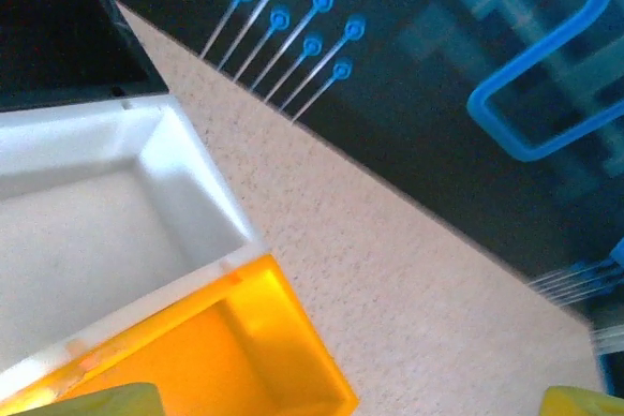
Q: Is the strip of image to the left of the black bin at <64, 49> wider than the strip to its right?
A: no
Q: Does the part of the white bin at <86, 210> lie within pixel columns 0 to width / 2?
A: yes
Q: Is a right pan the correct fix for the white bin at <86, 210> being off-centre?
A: no
